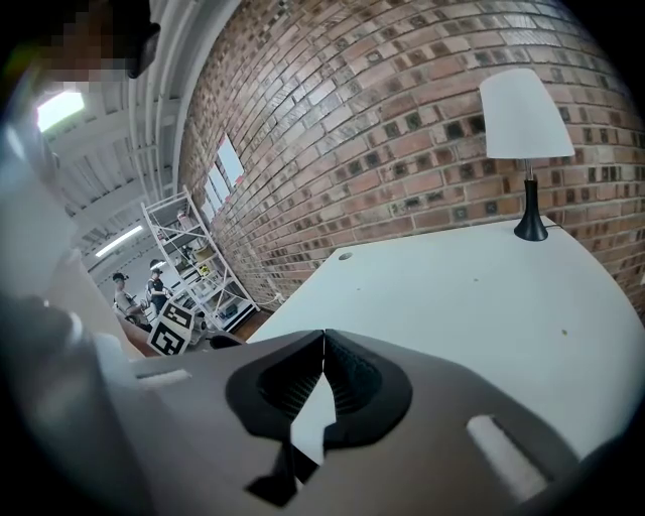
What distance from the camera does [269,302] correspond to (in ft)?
5.634

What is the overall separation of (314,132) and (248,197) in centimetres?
62.3

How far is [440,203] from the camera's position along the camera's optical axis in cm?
39.6

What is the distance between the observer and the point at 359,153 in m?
0.452

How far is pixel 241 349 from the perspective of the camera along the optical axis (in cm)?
6.9

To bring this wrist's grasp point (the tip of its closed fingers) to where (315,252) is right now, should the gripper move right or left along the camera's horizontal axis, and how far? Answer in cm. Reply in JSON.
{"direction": "left", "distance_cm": 4.2}

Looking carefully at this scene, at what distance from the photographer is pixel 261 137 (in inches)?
23.84

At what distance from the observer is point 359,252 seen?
573 mm

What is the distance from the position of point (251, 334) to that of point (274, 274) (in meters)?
1.019

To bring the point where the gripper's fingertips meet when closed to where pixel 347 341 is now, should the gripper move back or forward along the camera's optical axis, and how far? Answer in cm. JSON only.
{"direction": "back", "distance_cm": 2.2}

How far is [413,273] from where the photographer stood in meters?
0.332

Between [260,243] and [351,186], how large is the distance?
0.832 metres

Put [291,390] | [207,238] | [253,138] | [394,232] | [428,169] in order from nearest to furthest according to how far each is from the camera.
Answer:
[291,390] → [428,169] → [394,232] → [253,138] → [207,238]

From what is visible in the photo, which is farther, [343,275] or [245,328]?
[245,328]

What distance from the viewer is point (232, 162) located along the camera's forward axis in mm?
808

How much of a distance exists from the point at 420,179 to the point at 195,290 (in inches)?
96.95

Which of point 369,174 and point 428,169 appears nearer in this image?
point 428,169

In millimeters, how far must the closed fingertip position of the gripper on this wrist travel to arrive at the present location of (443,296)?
260

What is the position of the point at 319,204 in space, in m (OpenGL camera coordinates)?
(-0.022, 0.223, -0.644)

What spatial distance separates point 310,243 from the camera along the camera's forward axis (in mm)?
803

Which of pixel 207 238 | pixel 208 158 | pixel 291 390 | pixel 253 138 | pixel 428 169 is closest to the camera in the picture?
pixel 291 390

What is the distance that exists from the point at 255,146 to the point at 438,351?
99.6 centimetres

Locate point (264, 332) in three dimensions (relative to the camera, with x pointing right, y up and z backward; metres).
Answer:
(-0.164, -0.208, -0.372)

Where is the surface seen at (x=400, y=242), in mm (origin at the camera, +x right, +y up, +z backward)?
(262, 45, -496)

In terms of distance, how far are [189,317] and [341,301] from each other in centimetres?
32.6

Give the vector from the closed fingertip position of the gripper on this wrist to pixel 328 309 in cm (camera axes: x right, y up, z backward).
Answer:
(1.4, -7.9, -24.9)

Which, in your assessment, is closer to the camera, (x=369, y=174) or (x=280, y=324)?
(x=280, y=324)
